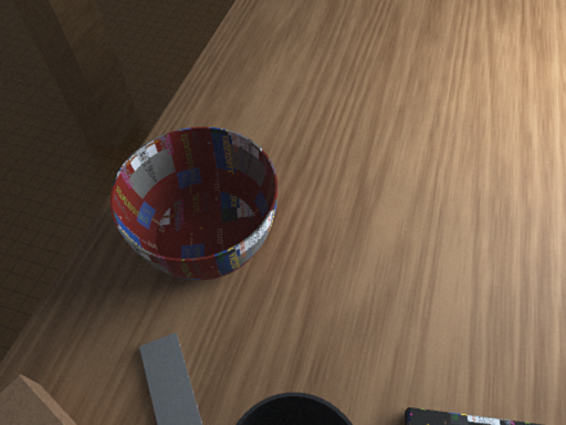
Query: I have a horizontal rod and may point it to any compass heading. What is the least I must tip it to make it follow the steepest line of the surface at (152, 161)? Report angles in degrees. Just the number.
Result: 83
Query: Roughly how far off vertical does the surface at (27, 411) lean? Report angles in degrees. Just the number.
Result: 90
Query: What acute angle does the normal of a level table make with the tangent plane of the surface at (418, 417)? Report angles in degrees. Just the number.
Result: 90
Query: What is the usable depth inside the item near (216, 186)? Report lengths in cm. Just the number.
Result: 7.7
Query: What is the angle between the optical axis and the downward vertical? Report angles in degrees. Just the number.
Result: 34
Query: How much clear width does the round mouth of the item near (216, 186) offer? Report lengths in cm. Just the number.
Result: 14.4
